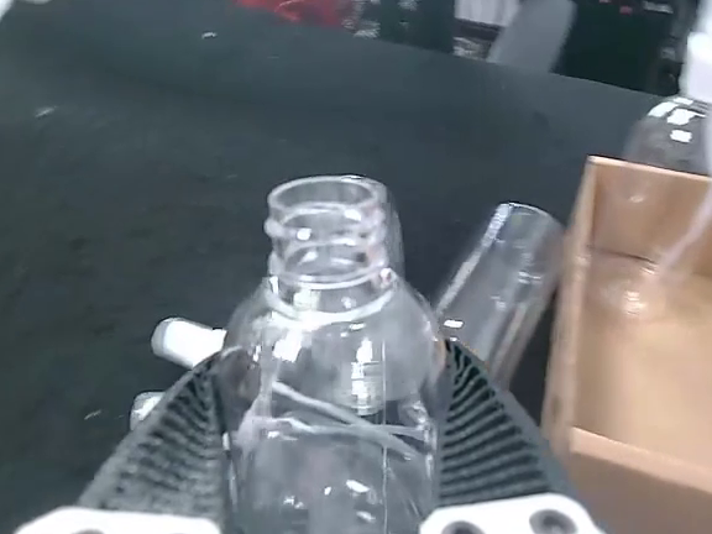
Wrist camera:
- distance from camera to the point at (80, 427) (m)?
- 0.236 m.
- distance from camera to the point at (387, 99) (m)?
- 0.385 m.
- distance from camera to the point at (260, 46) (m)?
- 0.442 m.
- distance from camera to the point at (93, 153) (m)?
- 0.359 m.
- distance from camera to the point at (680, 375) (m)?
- 0.244 m.
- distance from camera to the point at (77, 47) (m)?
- 0.448 m.
